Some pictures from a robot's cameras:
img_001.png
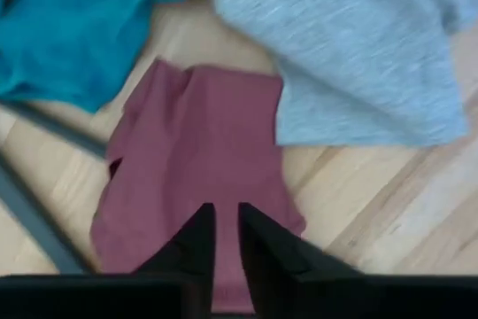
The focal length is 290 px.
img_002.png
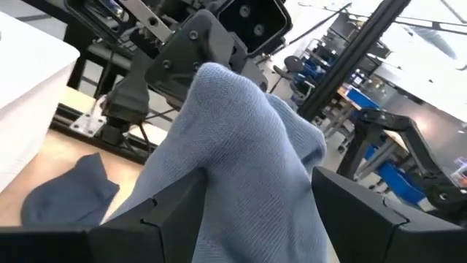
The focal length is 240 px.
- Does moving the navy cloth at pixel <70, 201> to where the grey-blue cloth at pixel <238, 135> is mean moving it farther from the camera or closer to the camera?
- closer
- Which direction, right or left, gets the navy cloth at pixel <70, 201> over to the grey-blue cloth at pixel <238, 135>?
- right
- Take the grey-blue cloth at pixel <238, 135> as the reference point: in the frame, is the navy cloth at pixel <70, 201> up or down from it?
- down
